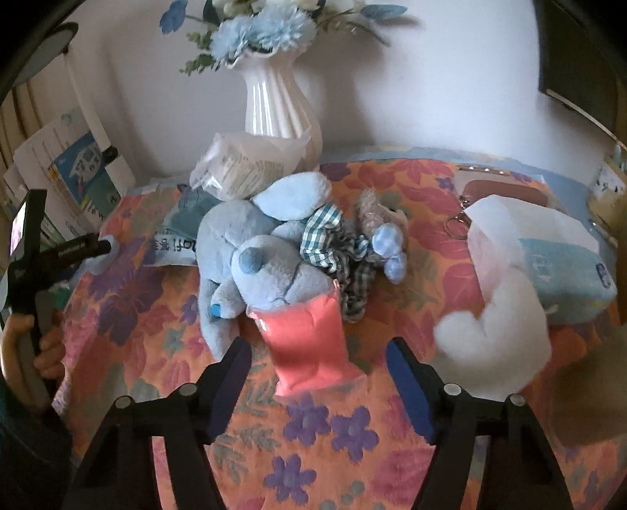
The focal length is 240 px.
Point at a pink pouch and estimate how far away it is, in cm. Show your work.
Pixel: (303, 335)
Endpoints: (271, 355), (343, 331)
Size in pixels = sqrt((343 - 271)^2 + (355 - 331)^2) = 76 px
True size ≈ 3.8 cm
Depth = focal length * true size / size in pixels = 240 * 3.8 / 76 = 12.0 cm
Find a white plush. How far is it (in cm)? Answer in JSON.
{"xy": [493, 355], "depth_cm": 8.7}
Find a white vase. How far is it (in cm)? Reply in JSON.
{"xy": [277, 107], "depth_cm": 20.8}
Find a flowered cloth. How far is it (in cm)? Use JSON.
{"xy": [351, 452], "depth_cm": 11.3}
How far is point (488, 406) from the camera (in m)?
0.058
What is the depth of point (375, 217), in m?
0.150
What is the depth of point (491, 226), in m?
0.132
